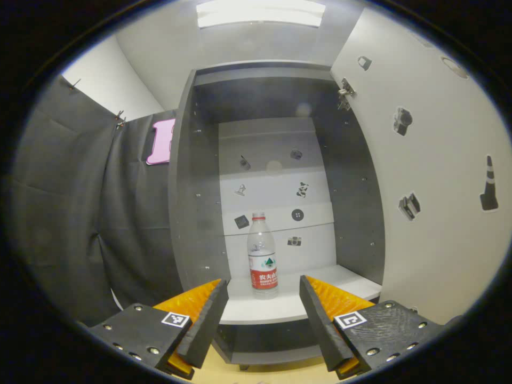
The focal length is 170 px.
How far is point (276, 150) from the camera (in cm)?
60.6
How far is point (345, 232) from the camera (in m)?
0.465
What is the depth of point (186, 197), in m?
0.282
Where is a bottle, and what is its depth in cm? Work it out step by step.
Position in the image: (261, 240)
Endpoints: (248, 256), (275, 254)
Span in the image = √((275 − 248)² + (256 − 254)²) = 27 px
True span ≈ 5.9 cm
Distance = focal length × true span / span in the image = 170 × 5.9 / 27 = 37.1 cm
